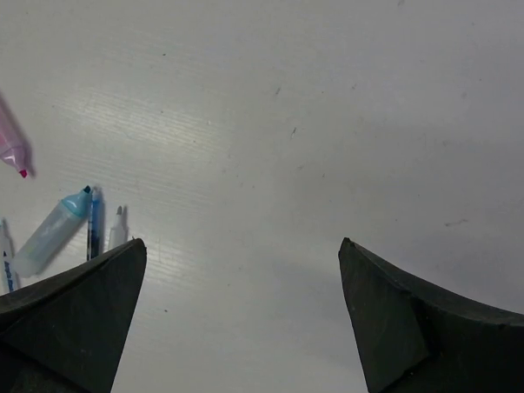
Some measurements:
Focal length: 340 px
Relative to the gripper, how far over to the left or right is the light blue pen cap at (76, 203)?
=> Left 149 millimeters
